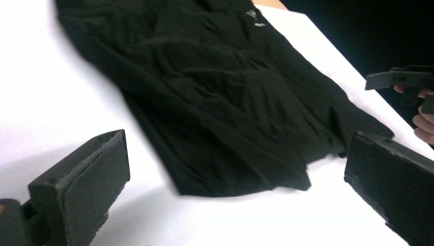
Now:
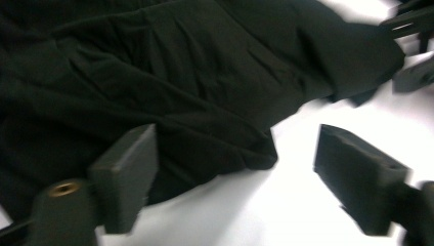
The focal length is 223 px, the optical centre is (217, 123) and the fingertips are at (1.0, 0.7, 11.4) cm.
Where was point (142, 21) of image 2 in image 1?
[241, 80]
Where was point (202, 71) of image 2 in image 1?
[273, 119]
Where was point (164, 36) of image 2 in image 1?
[253, 93]
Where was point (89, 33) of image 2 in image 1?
[204, 78]
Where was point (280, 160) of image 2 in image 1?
[313, 187]
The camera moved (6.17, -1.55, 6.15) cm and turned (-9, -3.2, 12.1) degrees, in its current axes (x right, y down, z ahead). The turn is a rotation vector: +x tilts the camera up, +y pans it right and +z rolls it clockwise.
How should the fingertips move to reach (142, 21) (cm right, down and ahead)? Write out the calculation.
Match in image 1: (241, 80)
Lens distortion: small
Without the rotation = (241, 80) rotated by (9, 3.2, -12.1) degrees = (241, 36)
Shift in x = 241 - 142 = 99 px
Pixels from centre = 241 - 217 = 24 px
Depth = (focal length * move right - pixels from centre * move ahead) / shift = (223 * 6.17 - 24 * 6.15) / 99 = (1375.91 - 147.6) / 99 = 1228.31 / 99 = 12.4 cm
Right of the camera = (x - centre x) * depth / focal length = (142 - 217) * 12.4 / 223 = -4.2 cm
Down from the camera = (y - centre y) * depth / focal length = (21 - 123) * 12.4 / 223 = -5.7 cm
Offset = (right, down, depth) - fingertips = (-4.2, -5.7, 12.4) - (1.0, 0.7, 11.4) = (-5.2, -6.4, 1.0) cm
Between the fingers? no
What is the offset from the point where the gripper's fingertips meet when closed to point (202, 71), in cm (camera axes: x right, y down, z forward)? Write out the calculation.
Match in image 1: (273, 119)
Lens distortion: small
Without the rotation = (273, 119) rotated by (9, 3.2, -12.1) degrees = (282, 70)
Shift in x = 282 - 202 = 80 px
Pixels from centre = 282 - 217 = 65 px
Depth = (focal length * move right - pixels from centre * move ahead) / shift = (223 * 6.17 - 65 * 6.15) / 80 = (1375.91 - 399.75) / 80 = 976.16 / 80 = 12.2 cm
Right of the camera = (x - centre x) * depth / focal length = (202 - 217) * 12.2 / 223 = -0.8 cm
Down from the camera = (y - centre y) * depth / focal length = (71 - 123) * 12.2 / 223 = -2.8 cm
Offset = (right, down, depth) - fingertips = (-0.8, -2.8, 12.2) - (1.0, 0.7, 11.4) = (-1.8, -3.5, 0.8) cm
Between the fingers? no
